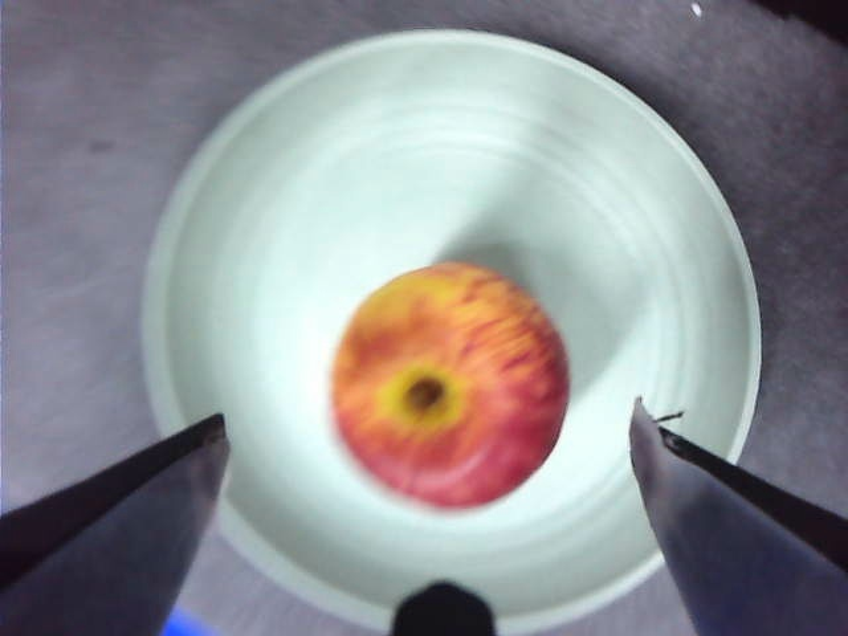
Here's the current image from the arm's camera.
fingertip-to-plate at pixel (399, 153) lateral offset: left by 1.2 centimeters
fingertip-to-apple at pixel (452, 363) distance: 2.3 centimeters
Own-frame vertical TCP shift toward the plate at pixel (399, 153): up
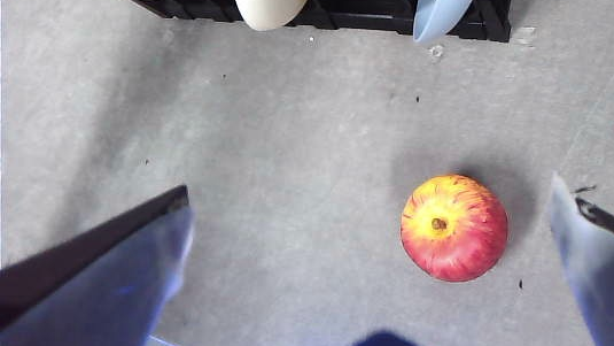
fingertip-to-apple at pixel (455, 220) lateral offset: right by 5.2 centimeters
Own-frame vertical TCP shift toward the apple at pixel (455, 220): down
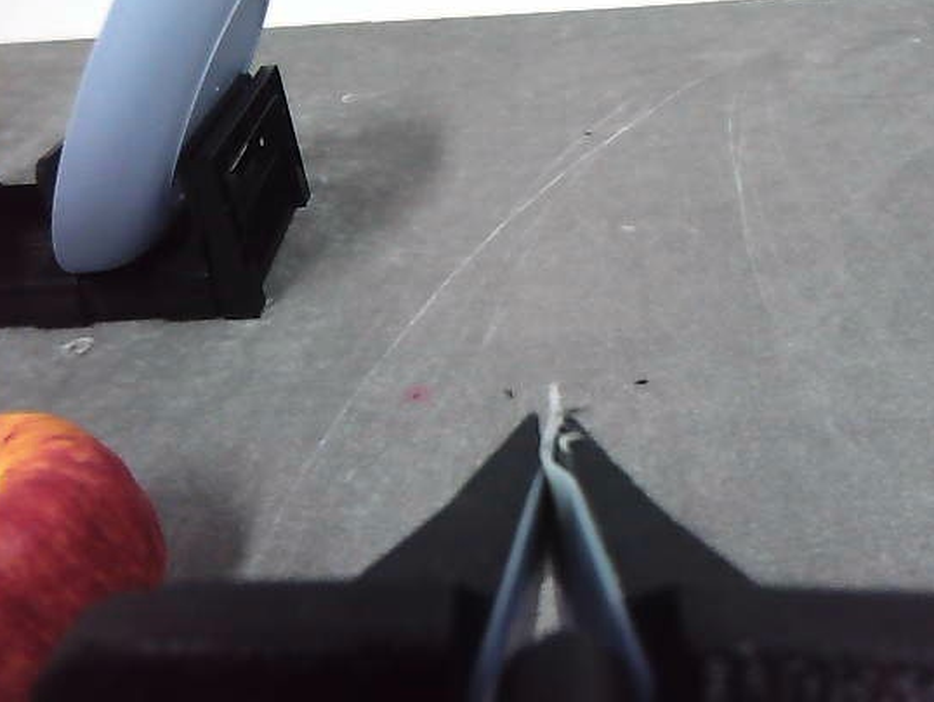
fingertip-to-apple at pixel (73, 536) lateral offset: left by 11.7 centimeters
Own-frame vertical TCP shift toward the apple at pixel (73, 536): down
